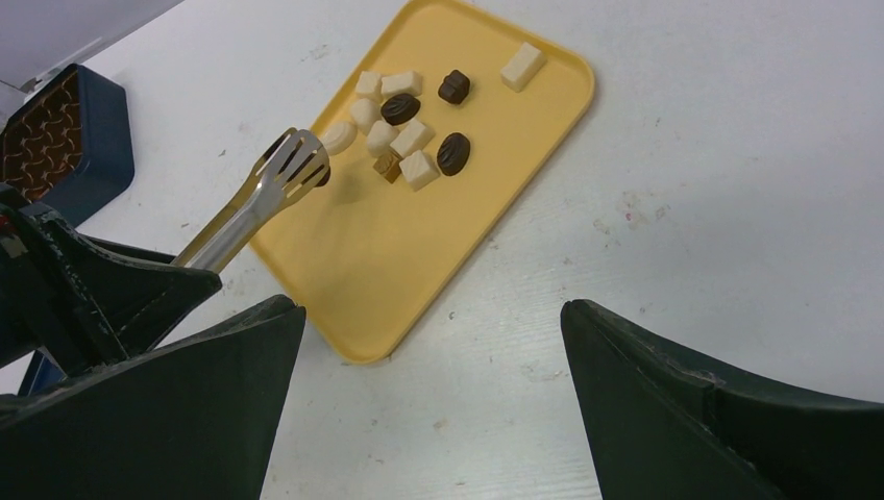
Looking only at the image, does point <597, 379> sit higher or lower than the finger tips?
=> Point <597, 379> is lower in the image.
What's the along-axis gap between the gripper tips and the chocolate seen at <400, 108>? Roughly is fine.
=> The fingertips would draw even with the chocolate seen at <400, 108> after a forward move of 28 centimeters.
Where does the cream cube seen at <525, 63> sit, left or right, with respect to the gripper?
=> The side of the gripper that the cream cube seen at <525, 63> is on is the right.
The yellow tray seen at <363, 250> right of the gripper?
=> No
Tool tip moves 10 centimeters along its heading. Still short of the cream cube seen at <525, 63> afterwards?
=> Yes
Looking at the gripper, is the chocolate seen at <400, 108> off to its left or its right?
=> To reach the chocolate seen at <400, 108>, the hand has to go left.
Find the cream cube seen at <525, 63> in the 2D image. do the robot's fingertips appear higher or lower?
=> The robot's fingertips are lower in the 2D image.
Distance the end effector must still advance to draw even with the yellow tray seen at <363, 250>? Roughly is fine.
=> Ignoring sideways offset, the yellow tray seen at <363, 250> is ahead of the fingertips along the approach axis by 17 centimeters.
